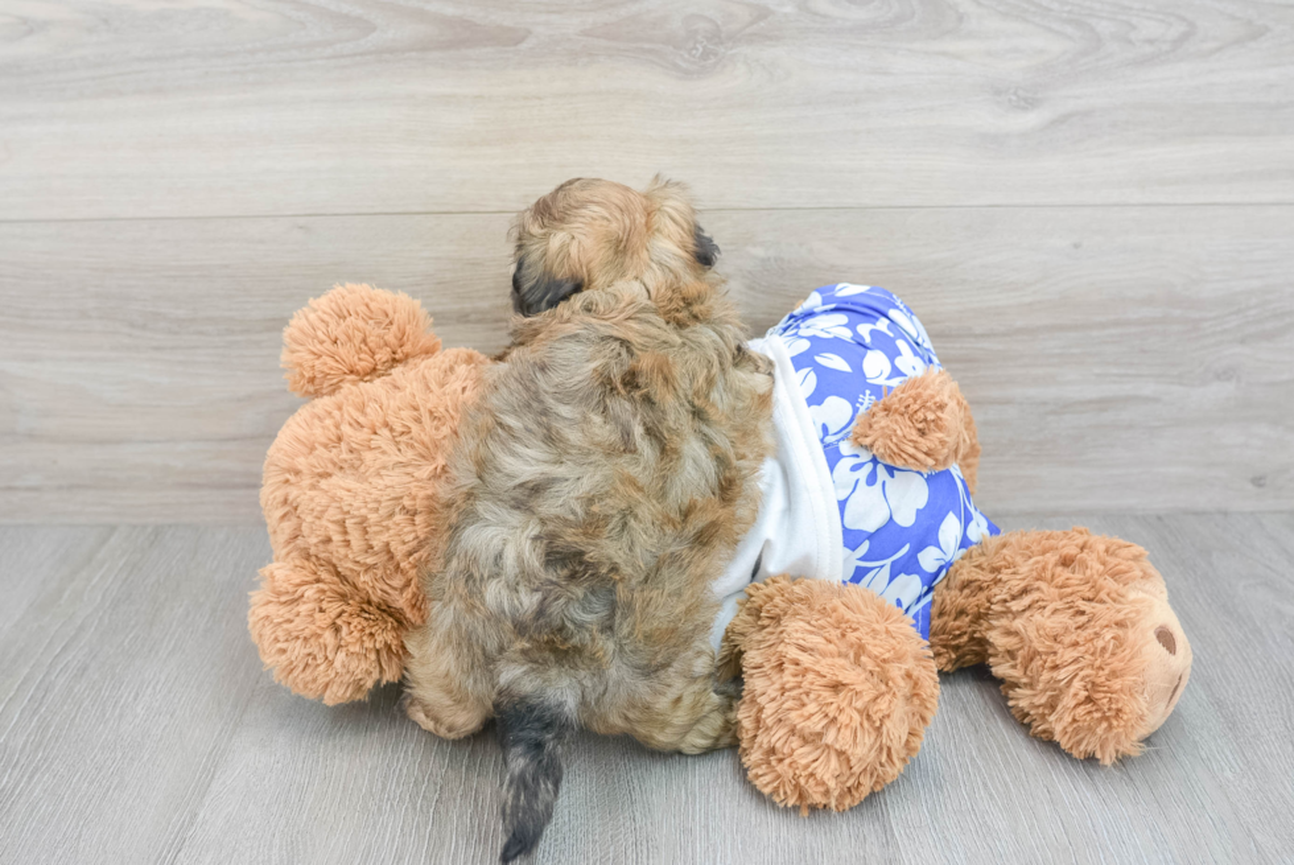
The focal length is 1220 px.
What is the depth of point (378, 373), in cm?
56.2
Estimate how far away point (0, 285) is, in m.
0.66
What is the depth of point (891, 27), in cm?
59.5
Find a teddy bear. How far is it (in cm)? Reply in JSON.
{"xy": [770, 627], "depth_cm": 51.6}
